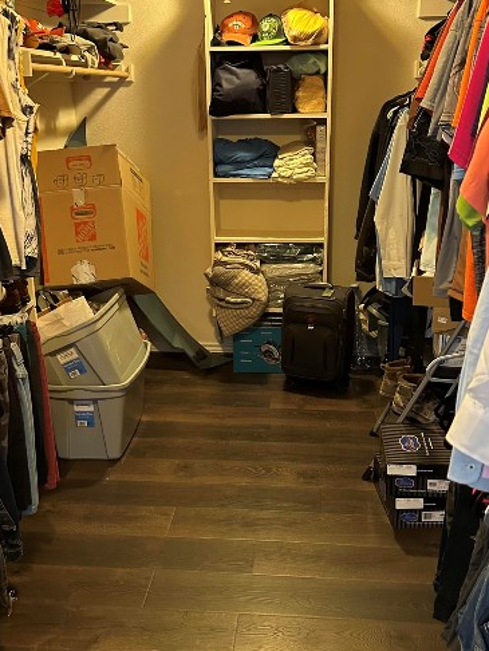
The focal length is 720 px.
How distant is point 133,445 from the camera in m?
3.25

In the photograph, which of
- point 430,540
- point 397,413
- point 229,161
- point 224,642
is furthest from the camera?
point 229,161

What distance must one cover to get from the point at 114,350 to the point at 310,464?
973 millimetres

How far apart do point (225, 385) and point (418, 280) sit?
161 cm

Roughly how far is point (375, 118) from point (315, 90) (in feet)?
1.50

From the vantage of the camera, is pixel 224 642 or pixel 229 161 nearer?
pixel 224 642

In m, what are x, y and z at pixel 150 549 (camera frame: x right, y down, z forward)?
(-0.32, 0.77, 2.49)

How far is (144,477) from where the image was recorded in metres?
2.97

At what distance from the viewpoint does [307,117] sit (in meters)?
3.79

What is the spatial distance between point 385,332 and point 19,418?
2.30m

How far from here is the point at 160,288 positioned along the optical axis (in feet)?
14.6

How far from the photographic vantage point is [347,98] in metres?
4.02

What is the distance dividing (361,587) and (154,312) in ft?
7.64

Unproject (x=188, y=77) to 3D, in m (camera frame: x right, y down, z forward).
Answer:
(-0.32, -1.42, 4.08)

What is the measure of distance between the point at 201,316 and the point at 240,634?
2574 millimetres

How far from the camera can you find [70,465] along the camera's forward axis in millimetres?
3076

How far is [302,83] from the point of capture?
3.79 metres

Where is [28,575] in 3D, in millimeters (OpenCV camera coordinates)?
(-699, 809, 2350)

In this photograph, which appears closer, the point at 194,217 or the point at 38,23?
the point at 38,23

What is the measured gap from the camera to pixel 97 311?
3168 millimetres

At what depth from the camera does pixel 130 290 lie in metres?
3.88

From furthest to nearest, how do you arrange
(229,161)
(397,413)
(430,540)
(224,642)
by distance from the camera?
1. (229,161)
2. (397,413)
3. (430,540)
4. (224,642)

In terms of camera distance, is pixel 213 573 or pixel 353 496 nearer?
pixel 213 573
